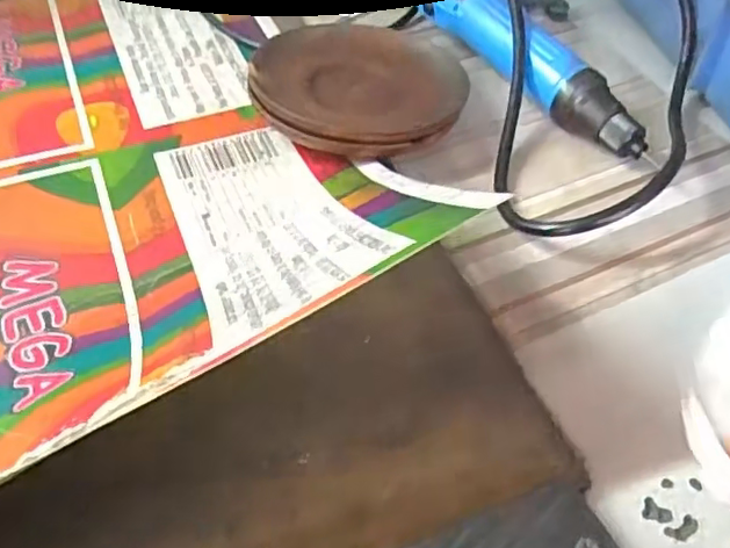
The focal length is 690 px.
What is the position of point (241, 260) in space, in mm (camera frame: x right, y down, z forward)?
(-53, -6, 297)

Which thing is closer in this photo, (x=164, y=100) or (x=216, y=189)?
(x=216, y=189)

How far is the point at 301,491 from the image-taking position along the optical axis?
248 mm

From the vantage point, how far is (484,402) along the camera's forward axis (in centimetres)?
26.9

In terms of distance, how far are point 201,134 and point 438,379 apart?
0.196m

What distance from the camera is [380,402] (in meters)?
0.269

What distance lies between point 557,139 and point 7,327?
0.951ft

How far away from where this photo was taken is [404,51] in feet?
1.327

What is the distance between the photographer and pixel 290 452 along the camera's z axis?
0.257 meters

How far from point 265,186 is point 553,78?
0.169 metres

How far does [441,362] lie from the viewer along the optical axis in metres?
0.280

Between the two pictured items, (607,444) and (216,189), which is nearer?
(607,444)

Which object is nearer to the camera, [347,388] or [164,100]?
[347,388]

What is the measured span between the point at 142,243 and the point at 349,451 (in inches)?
5.64

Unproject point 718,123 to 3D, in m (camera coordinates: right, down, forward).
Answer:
(0.206, -0.087, 0.403)

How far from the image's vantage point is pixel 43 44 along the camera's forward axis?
0.434m

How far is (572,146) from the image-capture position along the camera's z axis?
0.381 meters

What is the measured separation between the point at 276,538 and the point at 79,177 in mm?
215

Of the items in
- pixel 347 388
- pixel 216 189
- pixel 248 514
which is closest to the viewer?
pixel 248 514

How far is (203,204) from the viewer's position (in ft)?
1.120

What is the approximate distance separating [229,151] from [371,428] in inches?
7.11

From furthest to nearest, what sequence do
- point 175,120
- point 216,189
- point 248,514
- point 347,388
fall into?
point 175,120 → point 216,189 → point 347,388 → point 248,514

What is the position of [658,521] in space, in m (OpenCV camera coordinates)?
(0.105, 0.088, 0.247)
